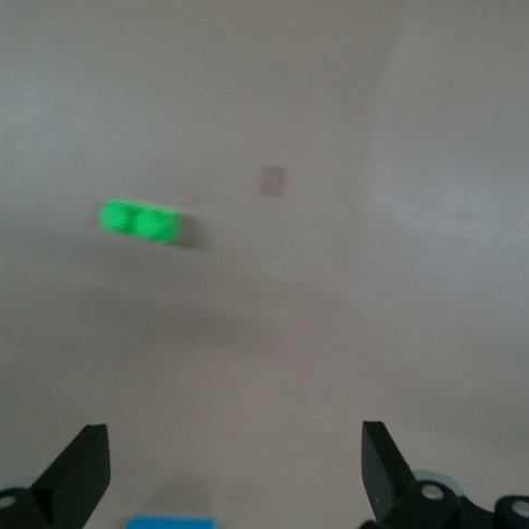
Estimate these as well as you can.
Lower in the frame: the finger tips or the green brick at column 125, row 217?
the finger tips
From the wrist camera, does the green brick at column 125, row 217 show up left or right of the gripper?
left
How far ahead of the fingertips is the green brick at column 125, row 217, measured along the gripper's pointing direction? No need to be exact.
10 in
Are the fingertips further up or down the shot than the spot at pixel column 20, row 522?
up
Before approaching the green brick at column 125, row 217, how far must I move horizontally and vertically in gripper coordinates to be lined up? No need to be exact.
left: 5 in, up: 4 in
